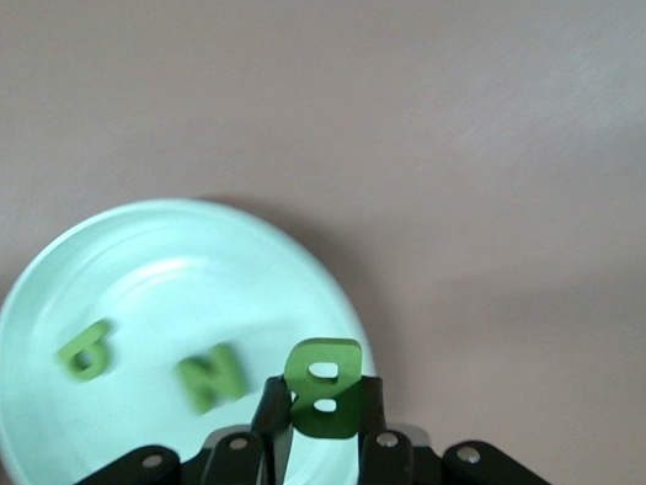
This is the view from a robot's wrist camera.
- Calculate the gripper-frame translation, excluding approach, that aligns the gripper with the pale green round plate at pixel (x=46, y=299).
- 15.2 centimeters to the left and 1.1 centimeters up
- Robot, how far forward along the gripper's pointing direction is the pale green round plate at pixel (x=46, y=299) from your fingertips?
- 8.9 centimeters
